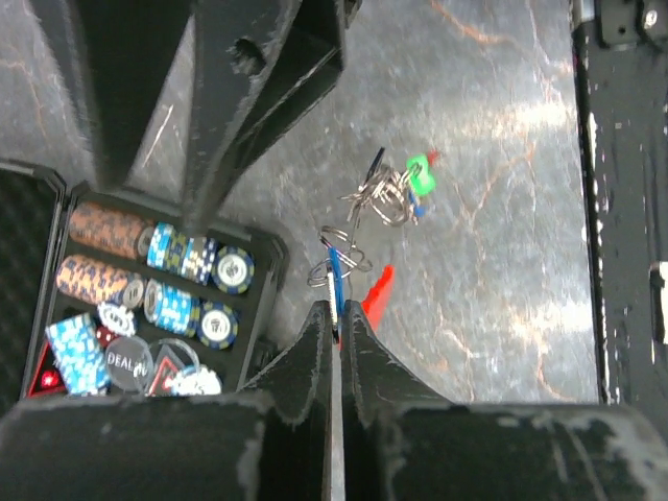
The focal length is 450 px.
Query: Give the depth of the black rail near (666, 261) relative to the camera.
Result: 37.5 cm
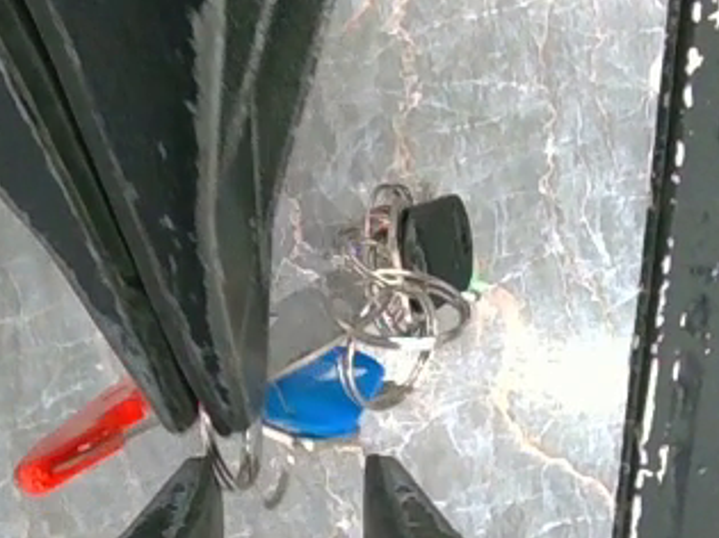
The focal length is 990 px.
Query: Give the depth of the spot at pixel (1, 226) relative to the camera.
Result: 39.1 cm
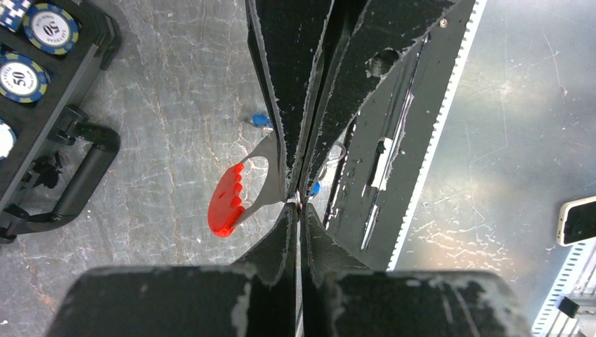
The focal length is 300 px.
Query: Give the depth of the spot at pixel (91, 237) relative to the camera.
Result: 36.8 cm
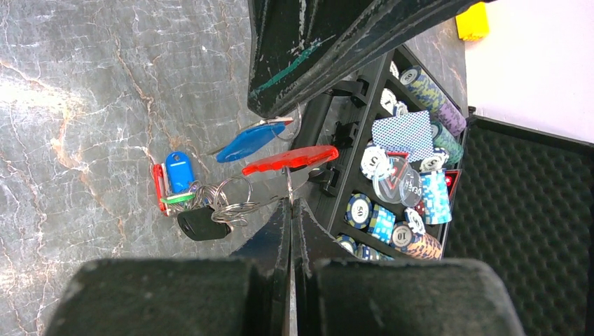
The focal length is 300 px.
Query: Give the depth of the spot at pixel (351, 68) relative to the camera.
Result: 9.9 cm
